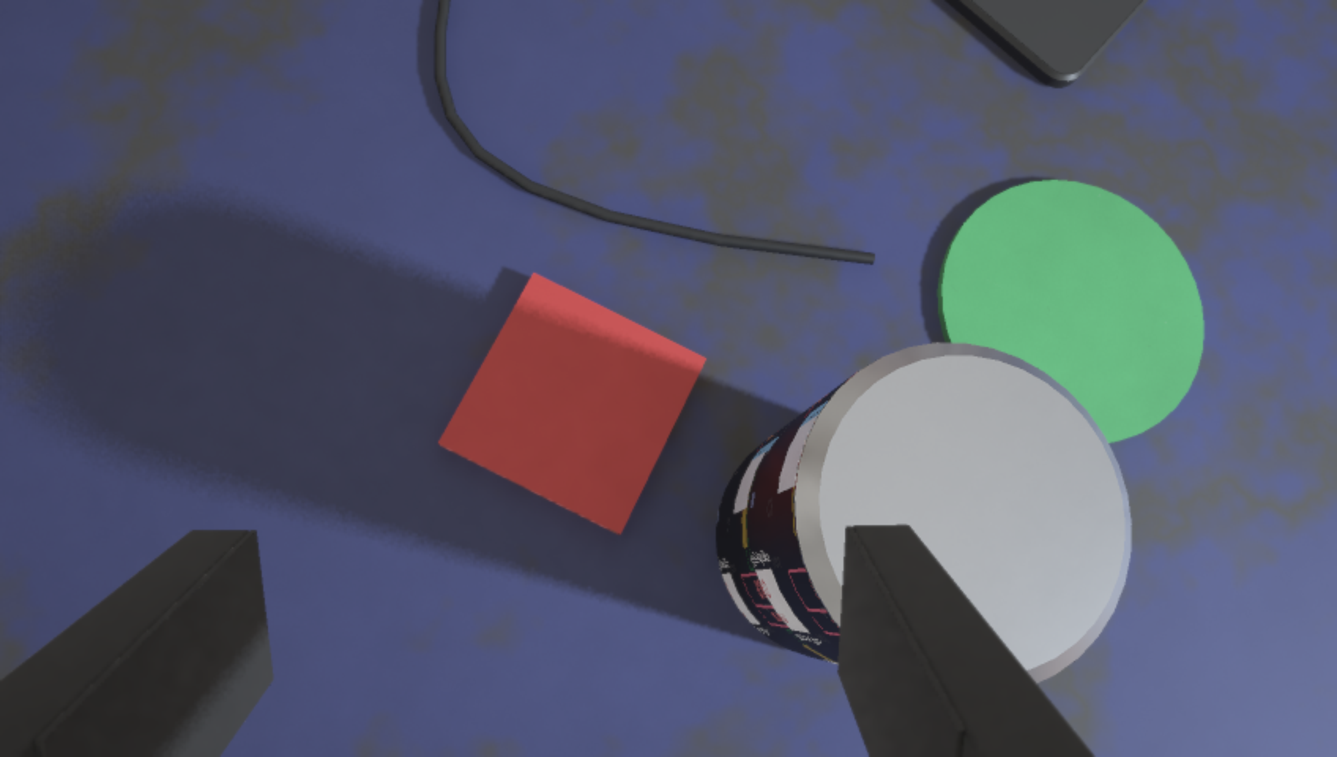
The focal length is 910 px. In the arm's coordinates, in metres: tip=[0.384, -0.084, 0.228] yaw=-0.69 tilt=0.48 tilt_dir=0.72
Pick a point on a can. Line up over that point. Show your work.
Can: at (948, 477)
Going straight down, the gripper lands at: (561, 595)
Error right in the image ~ 0.080 m
Error up in the image ~ 0.024 m
Image right, in the arm's axes = (cos(yaw), sin(yaw)) = (cos(-0.69), sin(-0.69)) = (0.771, -0.637)
Image up, in the arm's axes = (-sin(yaw), cos(yaw)) = (0.637, 0.771)
Move = error right * image right + error up * image up = 0.080 * (0.771, -0.637) + 0.024 * (0.637, 0.771) = (0.077, -0.032) m
Goal = tip + move = (0.384, -0.084) + (0.077, -0.032) = (0.461, -0.116) m
Distance to move = sqrt(0.077**2 + (-0.032)**2) = 0.083 m
Lined up before moving (within 0.02 m)? 0.083 >= 0.02, so no
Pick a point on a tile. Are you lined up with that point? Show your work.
Tile: at (574, 402)
Going straight down, the gripper lands at: (561, 595)
Error right in the image ~ 0.004 m
Error up in the image ~ 0.060 m
Image right, in the arm's axes = (cos(yaw), sin(yaw)) = (cos(-0.69), sin(-0.69)) = (0.771, -0.637)
Image up, in the arm's axes = (-sin(yaw), cos(yaw)) = (0.637, 0.771)
Move = error right * image right + error up * image up = 0.004 * (0.771, -0.637) + 0.060 * (0.637, 0.771) = (0.041, 0.044) m
Goal = tip + move = (0.384, -0.084) + (0.041, 0.044) = (0.425, -0.040) m
Distance to move = sqrt(0.041**2 + 0.044**2) = 0.060 m
Lined up (within 0.02 m)? 0.060 >= 0.02, so no
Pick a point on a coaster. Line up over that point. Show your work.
Coaster: at (1079, 298)
Going straight down, the gripper lands at: (561, 595)
Error right in the image ~ 0.180 m
Error up in the image ~ 0.099 m
Image right, in the arm's axes = (cos(yaw), sin(yaw)) = (cos(-0.69), sin(-0.69)) = (0.771, -0.637)
Image up, in the arm's axes = (-sin(yaw), cos(yaw)) = (0.637, 0.771)
Move = error right * image right + error up * image up = 0.180 * (0.771, -0.637) + 0.099 * (0.637, 0.771) = (0.202, -0.038) m
Goal = tip + move = (0.384, -0.084) + (0.202, -0.038) = (0.586, -0.122) m
Distance to move = sqrt(0.202**2 + (-0.038)**2) = 0.206 m
Lined up before moving (within 0.02 m)? 0.206 >= 0.02, so no
